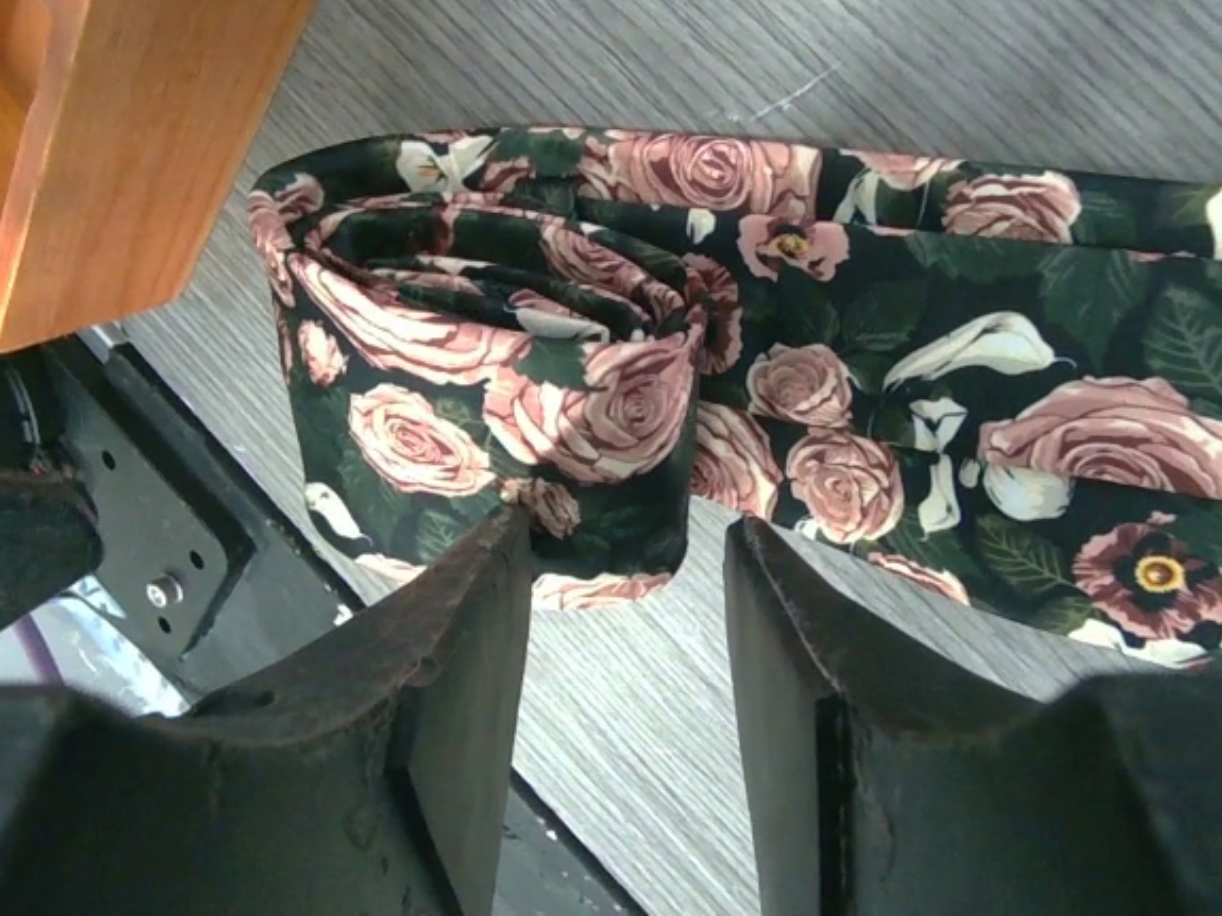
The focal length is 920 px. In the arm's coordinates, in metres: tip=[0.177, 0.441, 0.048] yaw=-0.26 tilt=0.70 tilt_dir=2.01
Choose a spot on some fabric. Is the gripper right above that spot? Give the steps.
Fabric: at (1152, 406)
Spot straight below the gripper: (624, 528)
Error right in the picture ≈ 0.072 m
Error up in the picture ≈ 0.026 m
Picture right, in the arm's axes = (cos(yaw), sin(yaw)) = (cos(-0.26), sin(-0.26)) = (0.966, -0.257)
Picture up, in the arm's axes = (-sin(yaw), cos(yaw)) = (0.257, 0.966)
Move = error right · picture right + error up · picture up = 0.072 · (0.966, -0.257) + 0.026 · (0.257, 0.966) = (0.076, 0.007) m
New position = tip + move = (0.177, 0.441) + (0.076, 0.007) = (0.253, 0.448) m
Length of the move = √(0.076² + 0.007²) = 0.076 m
Lined up (within 0.02 m)? 0.076 ≥ 0.02, so no
